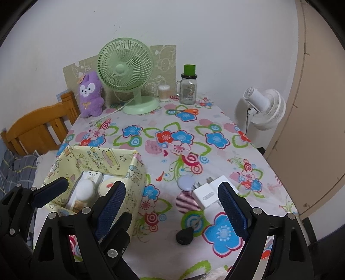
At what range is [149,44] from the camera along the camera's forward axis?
18.99 inches

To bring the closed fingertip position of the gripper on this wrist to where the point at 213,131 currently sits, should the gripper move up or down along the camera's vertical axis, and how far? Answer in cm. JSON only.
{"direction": "up", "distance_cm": 9.2}

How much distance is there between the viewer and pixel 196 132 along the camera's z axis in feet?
1.425

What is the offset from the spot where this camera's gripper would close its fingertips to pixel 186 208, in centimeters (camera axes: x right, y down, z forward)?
(3.0, 8.8, 12.3)

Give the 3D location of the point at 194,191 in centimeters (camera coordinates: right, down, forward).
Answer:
(4.7, 8.9, 25.4)

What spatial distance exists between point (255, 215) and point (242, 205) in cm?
1.3

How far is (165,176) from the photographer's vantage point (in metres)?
0.311

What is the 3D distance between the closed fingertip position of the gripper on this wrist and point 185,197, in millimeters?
161

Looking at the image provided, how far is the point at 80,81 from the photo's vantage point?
472 millimetres

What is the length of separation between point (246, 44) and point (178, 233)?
0.934 m

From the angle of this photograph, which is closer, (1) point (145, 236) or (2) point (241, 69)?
(1) point (145, 236)

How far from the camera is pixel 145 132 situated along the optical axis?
0.440 m

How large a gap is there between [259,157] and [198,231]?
0.945ft

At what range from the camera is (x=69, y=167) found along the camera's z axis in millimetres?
251

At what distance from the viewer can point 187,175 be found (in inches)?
11.99

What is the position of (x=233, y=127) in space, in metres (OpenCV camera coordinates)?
(0.233, -0.076, 0.461)

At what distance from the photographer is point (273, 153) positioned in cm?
110.9

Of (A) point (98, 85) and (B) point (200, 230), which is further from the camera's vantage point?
(A) point (98, 85)

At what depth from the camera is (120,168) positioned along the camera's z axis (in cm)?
26.6

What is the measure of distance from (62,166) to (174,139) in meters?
0.329

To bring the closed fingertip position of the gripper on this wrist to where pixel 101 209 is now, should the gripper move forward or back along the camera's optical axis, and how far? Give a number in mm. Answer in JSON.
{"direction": "back", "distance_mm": 59}

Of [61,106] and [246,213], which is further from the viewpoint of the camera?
[61,106]

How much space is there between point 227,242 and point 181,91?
58.1cm

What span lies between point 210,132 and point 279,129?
3.562 feet

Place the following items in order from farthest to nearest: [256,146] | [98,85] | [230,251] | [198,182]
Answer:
1. [256,146]
2. [98,85]
3. [198,182]
4. [230,251]

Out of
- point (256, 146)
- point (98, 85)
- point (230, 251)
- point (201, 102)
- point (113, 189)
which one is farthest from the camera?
point (256, 146)

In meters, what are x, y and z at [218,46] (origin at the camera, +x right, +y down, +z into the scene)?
(0.252, -0.544, 0.525)
